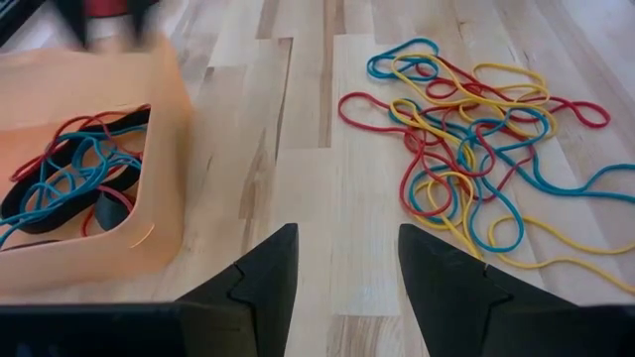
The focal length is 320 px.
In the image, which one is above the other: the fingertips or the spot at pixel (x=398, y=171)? the spot at pixel (x=398, y=171)
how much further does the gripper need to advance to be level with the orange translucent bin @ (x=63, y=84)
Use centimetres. 19.4
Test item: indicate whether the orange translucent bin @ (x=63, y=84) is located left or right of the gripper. left
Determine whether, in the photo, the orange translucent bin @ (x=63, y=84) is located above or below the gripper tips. above
